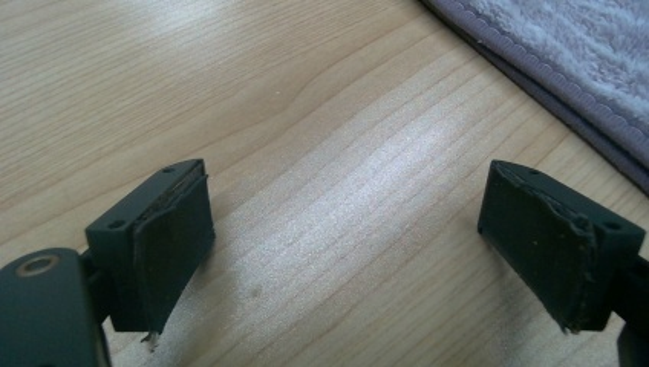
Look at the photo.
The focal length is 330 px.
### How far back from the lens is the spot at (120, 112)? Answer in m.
0.120 metres.

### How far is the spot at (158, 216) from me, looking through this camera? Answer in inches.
2.7 inches.

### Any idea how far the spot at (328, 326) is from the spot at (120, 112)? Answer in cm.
10.4 centimetres.

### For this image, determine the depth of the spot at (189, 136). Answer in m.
0.116 metres.

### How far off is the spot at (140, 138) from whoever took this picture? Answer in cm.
11.6 centimetres.

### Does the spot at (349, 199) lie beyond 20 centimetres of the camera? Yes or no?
No.

